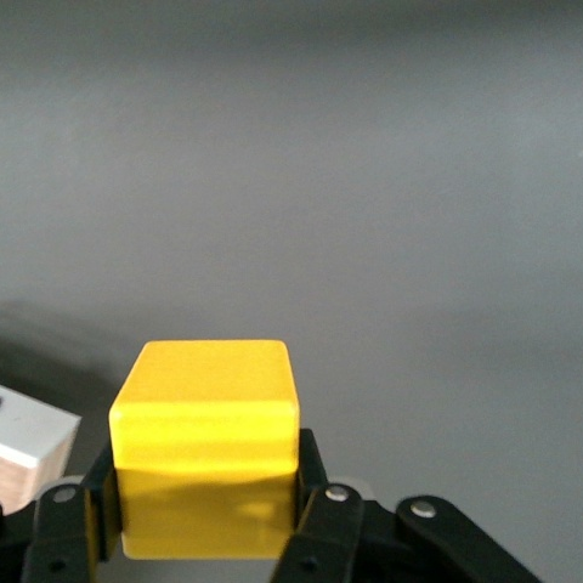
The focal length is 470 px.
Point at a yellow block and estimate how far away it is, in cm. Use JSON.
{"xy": [204, 412], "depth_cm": 12.7}
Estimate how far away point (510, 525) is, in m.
0.537
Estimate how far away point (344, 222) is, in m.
0.479
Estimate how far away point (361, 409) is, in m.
0.524
